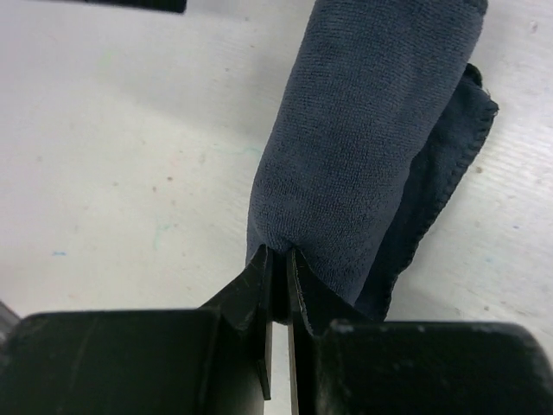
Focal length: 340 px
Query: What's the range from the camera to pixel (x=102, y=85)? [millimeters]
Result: 246 millimeters
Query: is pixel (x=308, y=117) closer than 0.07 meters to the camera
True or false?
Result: false
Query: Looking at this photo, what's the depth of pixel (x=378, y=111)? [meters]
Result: 0.129 meters
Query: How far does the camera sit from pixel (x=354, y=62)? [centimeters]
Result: 12.5 centimeters
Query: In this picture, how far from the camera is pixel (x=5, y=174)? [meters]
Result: 0.296 meters
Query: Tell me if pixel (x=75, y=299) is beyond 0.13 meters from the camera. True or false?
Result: true
